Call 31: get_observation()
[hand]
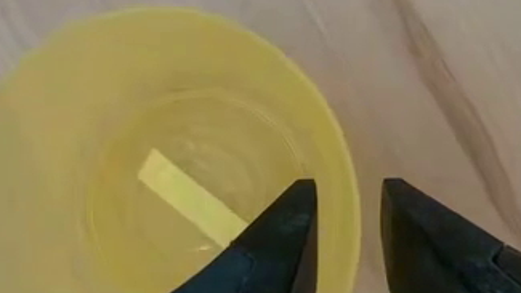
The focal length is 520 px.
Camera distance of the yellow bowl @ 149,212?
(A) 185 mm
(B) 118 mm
A
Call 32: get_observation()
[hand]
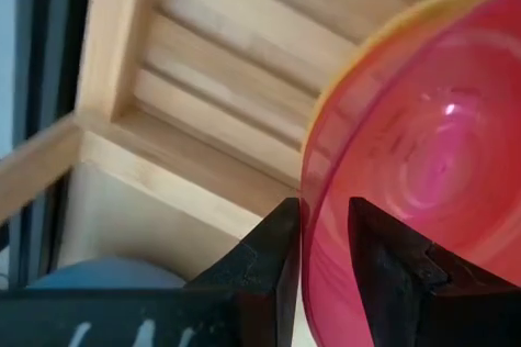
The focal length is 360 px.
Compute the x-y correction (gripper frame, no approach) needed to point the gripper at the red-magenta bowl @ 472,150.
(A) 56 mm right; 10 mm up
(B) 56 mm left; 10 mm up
A
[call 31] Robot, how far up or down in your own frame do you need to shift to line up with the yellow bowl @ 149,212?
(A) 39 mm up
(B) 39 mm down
B
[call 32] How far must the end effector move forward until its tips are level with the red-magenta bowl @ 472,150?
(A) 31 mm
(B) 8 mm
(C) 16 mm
A
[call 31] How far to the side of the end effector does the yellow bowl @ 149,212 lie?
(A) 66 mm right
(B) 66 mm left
B
